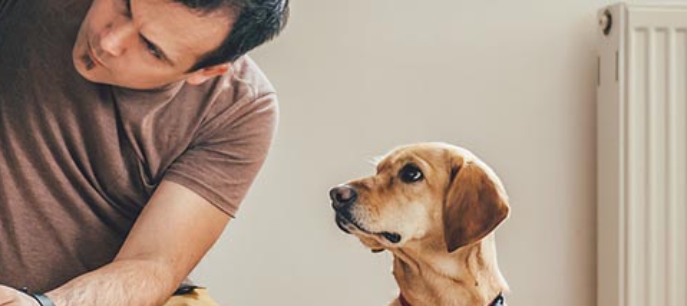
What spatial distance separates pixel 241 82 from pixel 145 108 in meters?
0.17

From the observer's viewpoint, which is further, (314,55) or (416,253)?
(314,55)

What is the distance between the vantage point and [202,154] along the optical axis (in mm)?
1645

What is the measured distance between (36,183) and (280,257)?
0.76m

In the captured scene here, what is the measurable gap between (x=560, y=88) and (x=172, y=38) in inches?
42.8

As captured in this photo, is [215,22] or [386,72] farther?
[386,72]

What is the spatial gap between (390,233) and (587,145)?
2.71 ft

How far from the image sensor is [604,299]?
2.33 m

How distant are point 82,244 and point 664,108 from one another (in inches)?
46.8

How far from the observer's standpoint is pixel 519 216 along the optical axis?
2339 mm

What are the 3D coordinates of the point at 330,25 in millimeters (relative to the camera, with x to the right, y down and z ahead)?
(-25, -234, 2257)

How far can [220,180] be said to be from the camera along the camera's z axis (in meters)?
1.64

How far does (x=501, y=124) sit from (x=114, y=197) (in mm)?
938

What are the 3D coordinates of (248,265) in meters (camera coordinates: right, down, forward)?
(-0.17, 0.20, 2.22)

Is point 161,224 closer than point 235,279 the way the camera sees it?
Yes

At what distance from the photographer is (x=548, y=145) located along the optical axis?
235cm

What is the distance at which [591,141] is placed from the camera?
2371 millimetres

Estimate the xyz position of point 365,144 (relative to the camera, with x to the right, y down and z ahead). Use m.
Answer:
(0.04, -0.02, 2.27)

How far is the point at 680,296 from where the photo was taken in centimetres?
230

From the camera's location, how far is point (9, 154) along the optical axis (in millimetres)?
1528

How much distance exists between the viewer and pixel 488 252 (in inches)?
65.5
